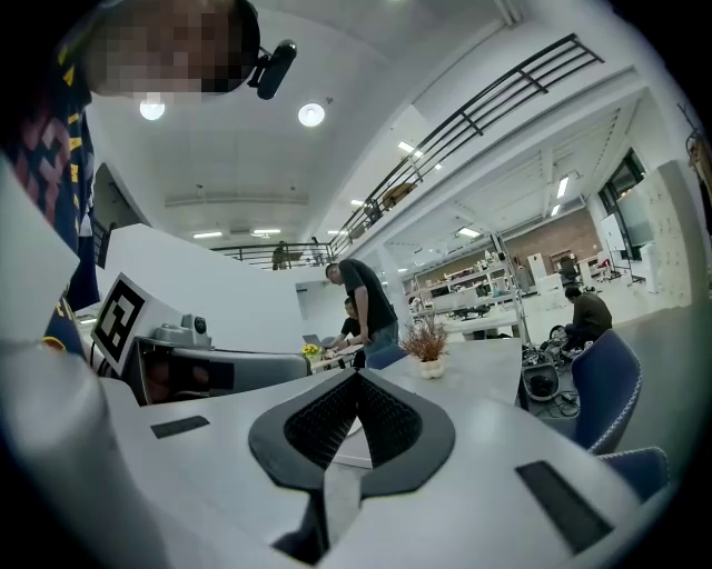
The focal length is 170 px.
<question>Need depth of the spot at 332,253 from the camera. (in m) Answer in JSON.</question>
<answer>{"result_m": 5.64}</answer>
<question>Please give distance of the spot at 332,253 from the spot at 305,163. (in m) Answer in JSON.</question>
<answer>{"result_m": 3.03}</answer>
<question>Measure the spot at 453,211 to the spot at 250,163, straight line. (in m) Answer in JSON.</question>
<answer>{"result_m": 5.51}</answer>
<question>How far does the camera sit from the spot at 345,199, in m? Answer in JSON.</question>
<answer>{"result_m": 5.40}</answer>
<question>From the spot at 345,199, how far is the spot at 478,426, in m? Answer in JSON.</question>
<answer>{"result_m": 6.18}</answer>
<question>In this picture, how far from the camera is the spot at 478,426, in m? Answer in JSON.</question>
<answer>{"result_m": 0.29}</answer>
